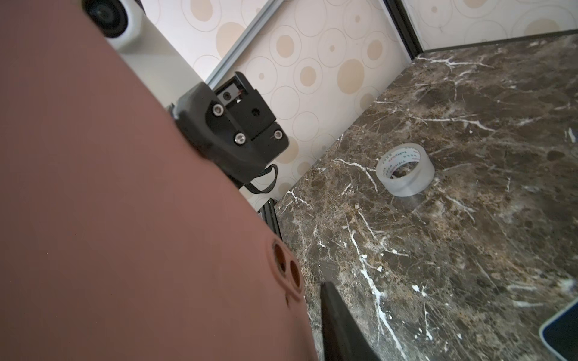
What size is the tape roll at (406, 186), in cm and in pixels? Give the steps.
Physical span ~ 10.2 cm
Edges: (392, 149), (418, 192)
Apparent span = sqrt((418 - 392)**2 + (192 - 149)**2) = 50 px
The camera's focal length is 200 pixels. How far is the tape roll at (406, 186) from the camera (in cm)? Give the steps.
Distance = focal length * physical span / apparent span = 200 * 10.2 / 50 = 40.8 cm
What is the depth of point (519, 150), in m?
0.317
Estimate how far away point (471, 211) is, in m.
0.316
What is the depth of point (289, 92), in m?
0.694
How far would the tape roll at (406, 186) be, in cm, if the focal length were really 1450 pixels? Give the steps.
Distance = focal length * physical span / apparent span = 1450 * 10.2 / 50 = 295.8 cm
